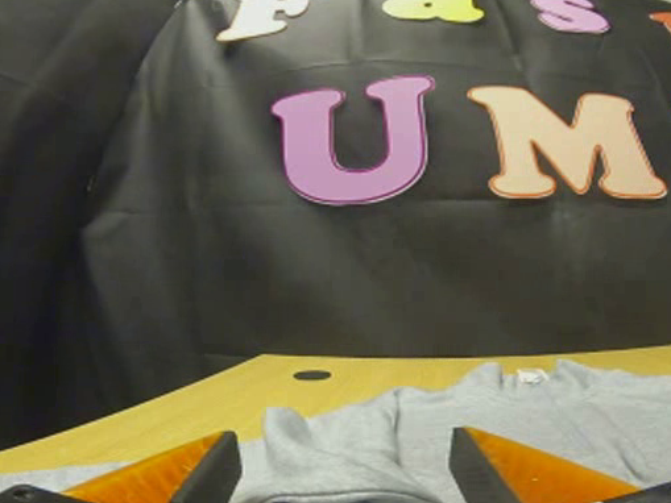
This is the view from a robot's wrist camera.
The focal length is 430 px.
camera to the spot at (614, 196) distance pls 65.6 centimetres.
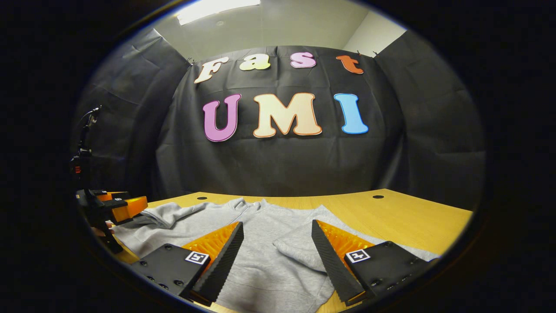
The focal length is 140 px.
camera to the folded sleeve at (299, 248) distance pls 21.4 centimetres.
